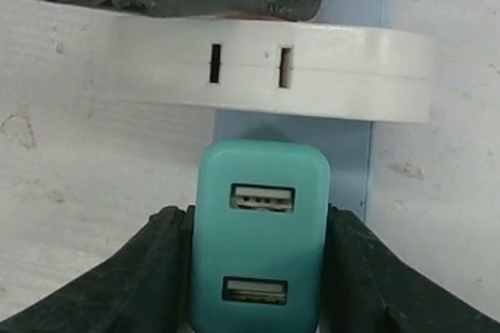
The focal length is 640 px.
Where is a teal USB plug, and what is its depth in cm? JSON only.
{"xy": [263, 179], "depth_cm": 12.5}
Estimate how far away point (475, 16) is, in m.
0.20
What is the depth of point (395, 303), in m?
0.09
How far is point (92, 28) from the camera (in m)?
0.20
